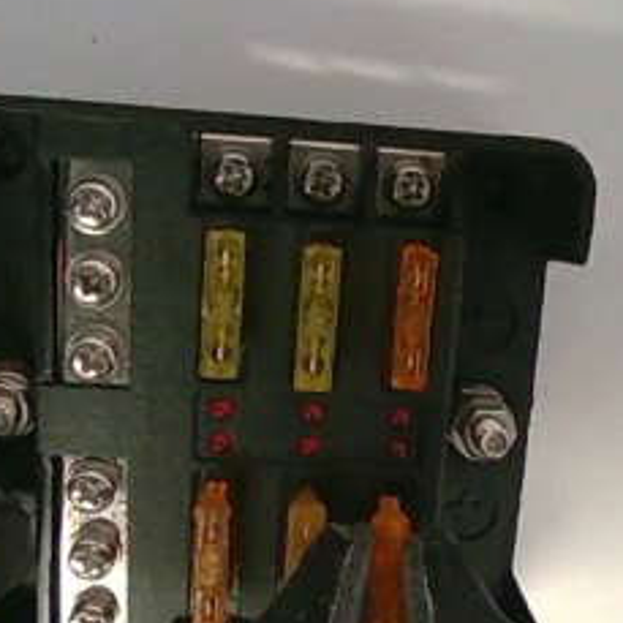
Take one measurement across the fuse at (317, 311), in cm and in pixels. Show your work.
True size ≈ 2.0 cm
Edges: (312, 391), (322, 242)
Size in the image = √((322 − 312)² + (391 − 242)²) = 149 px
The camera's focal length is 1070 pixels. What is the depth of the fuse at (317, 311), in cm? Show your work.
Distance from the camera = focal length × true size / size in the image = 1070 × 2.0 / 149 = 14.4 cm
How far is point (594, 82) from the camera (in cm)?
16.7
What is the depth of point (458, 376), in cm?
15.5
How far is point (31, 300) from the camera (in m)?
0.14
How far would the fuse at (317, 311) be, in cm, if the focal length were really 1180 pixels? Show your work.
Distance from the camera = focal length × true size / size in the image = 1180 × 2.0 / 149 = 15.8 cm
